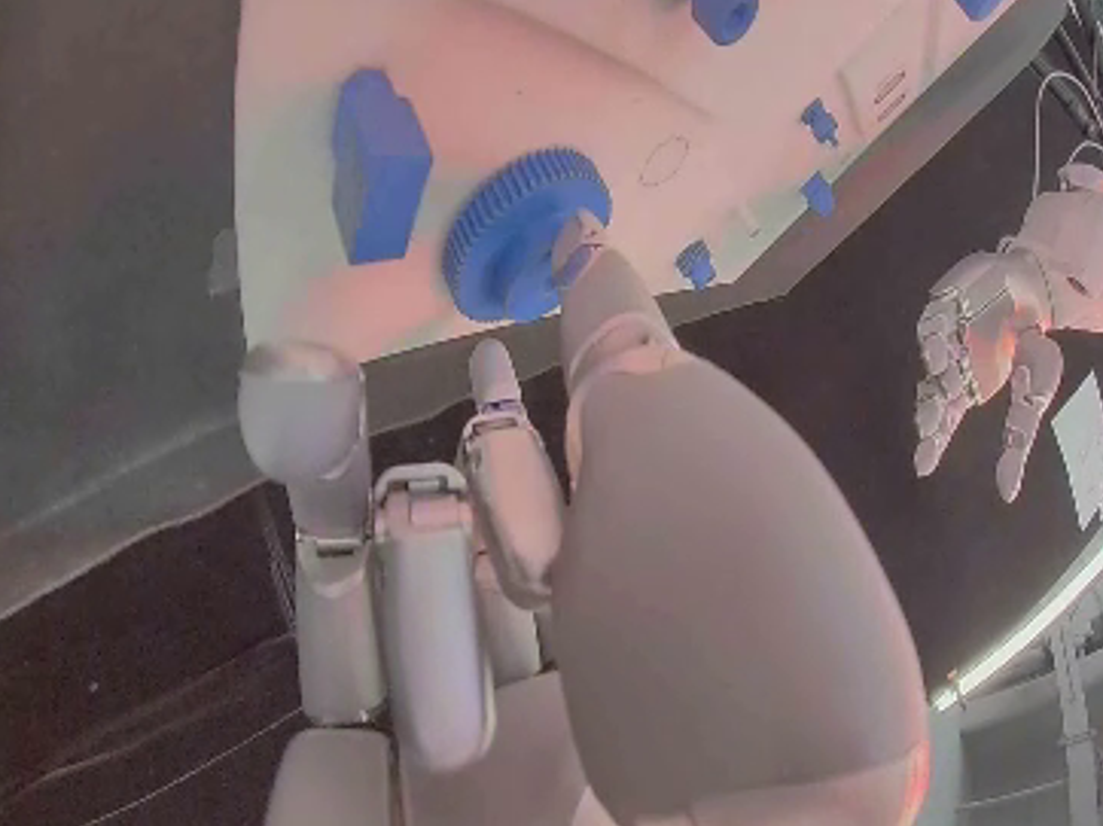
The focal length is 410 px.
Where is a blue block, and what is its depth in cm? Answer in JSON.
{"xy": [379, 156], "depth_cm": 5.5}
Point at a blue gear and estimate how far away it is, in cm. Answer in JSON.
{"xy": [525, 233], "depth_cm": 11.7}
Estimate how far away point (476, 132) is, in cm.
9.3
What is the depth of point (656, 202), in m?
0.181
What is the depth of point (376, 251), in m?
0.067
